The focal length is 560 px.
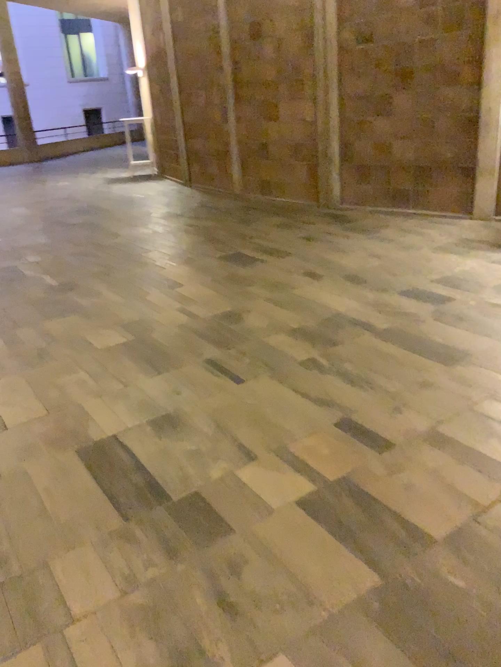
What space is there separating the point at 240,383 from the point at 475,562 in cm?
150

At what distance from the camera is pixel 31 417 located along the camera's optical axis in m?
2.78

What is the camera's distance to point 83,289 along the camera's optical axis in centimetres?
467

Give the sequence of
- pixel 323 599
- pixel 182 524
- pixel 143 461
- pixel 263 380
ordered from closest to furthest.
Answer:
1. pixel 323 599
2. pixel 182 524
3. pixel 143 461
4. pixel 263 380

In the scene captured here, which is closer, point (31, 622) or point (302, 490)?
point (31, 622)

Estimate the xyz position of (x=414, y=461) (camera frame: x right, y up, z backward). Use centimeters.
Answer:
(66, -54, -222)

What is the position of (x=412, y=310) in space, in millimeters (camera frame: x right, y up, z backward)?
(1091, 108, -3717)

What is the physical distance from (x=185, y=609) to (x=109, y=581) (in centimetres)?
29

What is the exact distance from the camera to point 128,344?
356 cm

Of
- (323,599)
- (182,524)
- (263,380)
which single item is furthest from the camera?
(263,380)

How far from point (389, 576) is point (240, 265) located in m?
3.48

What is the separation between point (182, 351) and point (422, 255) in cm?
251

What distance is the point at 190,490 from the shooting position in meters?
2.17

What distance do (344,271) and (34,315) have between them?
246 centimetres

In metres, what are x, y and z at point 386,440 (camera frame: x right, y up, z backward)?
(0.58, -0.49, -2.37)

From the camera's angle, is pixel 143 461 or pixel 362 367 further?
pixel 362 367

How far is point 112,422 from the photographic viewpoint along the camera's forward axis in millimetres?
2680

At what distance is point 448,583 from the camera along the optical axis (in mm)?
1670

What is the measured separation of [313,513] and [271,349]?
1.43 metres

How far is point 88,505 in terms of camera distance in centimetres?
214

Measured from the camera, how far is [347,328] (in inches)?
138

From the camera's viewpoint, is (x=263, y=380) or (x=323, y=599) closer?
(x=323, y=599)

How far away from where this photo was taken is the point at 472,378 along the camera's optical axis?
2.83 meters
